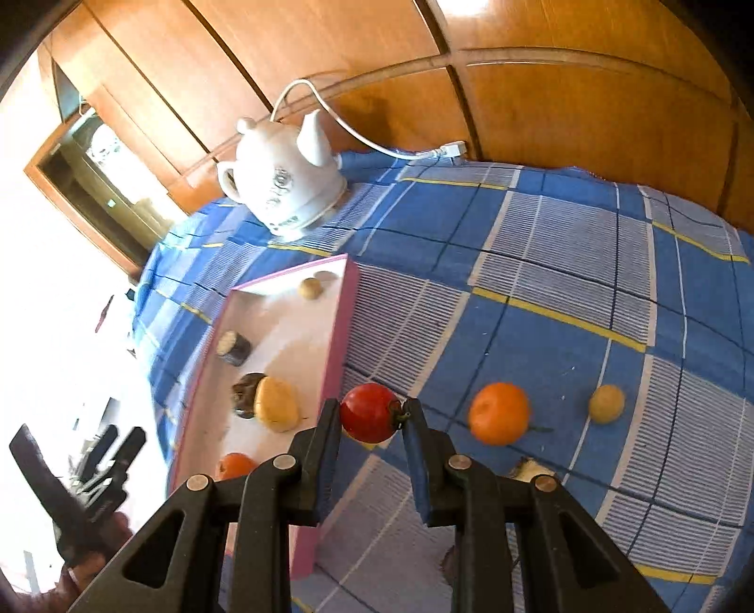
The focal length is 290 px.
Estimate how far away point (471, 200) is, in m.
0.298
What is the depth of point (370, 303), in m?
0.279
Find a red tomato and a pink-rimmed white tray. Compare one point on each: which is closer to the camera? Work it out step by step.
Red tomato: at (370, 409), depth ≈ 10.4 cm
Pink-rimmed white tray: at (299, 337), depth ≈ 29.2 cm
Comparison: 10.4 < 29.2
Answer: red tomato
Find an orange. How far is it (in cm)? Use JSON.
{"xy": [498, 413], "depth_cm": 15.6}
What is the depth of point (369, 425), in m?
0.103
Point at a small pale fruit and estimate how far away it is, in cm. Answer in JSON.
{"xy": [608, 401], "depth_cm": 13.6}
